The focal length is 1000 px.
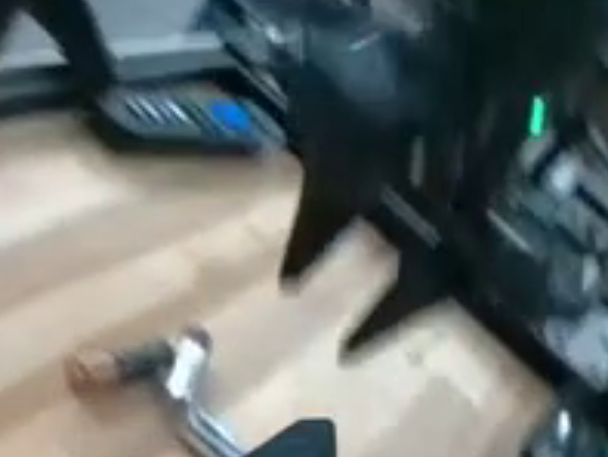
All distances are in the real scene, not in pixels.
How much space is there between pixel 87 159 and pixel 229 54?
7.56 inches

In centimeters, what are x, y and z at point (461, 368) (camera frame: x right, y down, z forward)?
(9.6, 8.6, 59.9)

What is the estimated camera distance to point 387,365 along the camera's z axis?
0.556m

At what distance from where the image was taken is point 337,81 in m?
0.365

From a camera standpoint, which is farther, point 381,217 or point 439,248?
point 381,217

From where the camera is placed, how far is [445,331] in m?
0.620

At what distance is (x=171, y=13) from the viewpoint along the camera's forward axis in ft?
9.545

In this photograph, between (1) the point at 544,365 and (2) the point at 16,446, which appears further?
(1) the point at 544,365

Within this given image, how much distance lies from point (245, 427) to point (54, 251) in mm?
119

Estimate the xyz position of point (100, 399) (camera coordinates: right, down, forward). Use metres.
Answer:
(-0.081, 0.070, 0.419)

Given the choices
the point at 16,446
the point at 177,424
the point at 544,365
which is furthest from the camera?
the point at 544,365

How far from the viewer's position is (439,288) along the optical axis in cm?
40.1

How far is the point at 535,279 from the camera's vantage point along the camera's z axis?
1.262 ft

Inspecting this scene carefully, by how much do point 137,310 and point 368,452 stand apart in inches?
5.11

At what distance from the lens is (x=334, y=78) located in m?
0.366

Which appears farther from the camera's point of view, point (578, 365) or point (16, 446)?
point (578, 365)

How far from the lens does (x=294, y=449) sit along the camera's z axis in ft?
0.317

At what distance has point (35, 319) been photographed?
0.436 metres

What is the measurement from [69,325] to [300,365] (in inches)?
4.84

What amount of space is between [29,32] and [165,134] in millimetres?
98

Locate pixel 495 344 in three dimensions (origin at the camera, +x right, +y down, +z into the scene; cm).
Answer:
(12.6, 7.6, 64.5)

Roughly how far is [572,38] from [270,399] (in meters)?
0.218

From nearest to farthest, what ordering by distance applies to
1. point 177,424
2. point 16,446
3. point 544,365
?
point 16,446 < point 177,424 < point 544,365
